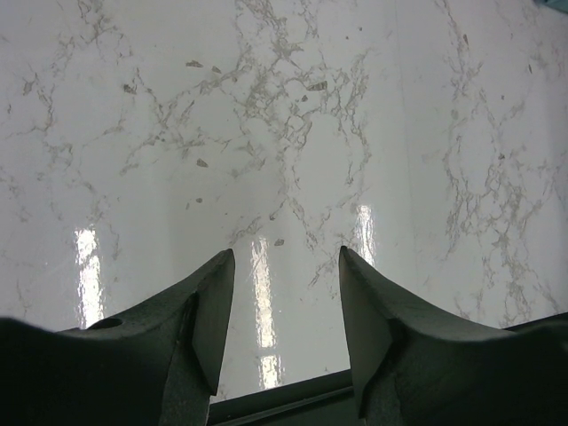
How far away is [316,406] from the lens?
34.7 centimetres

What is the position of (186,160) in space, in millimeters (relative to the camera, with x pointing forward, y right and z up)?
(311, -91, 49)

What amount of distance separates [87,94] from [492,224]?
47.9 cm

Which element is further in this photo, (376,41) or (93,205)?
(376,41)

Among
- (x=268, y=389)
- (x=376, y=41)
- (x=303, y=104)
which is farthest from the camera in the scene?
(x=376, y=41)

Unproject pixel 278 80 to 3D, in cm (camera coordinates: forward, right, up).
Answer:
(34.8, -1.1, 13.4)

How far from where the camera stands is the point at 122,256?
0.288 m

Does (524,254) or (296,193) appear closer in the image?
(296,193)

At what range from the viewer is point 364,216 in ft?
1.245

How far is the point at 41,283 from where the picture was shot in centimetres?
26.6

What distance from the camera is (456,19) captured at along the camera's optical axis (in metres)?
0.447

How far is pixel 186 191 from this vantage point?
0.310 m

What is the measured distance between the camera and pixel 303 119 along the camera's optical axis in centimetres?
35.6

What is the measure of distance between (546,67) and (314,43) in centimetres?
38.8

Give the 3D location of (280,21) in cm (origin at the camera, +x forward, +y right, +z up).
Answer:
(35.2, -0.9, 19.6)

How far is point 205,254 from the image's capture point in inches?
12.36

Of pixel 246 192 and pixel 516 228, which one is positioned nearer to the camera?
pixel 246 192

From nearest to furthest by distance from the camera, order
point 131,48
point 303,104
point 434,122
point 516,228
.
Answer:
point 131,48
point 303,104
point 434,122
point 516,228

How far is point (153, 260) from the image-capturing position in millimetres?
297

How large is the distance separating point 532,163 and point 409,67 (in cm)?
24.2

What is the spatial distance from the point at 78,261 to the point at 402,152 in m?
0.344

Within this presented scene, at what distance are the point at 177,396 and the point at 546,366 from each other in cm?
6.8

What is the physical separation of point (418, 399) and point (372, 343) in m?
0.027
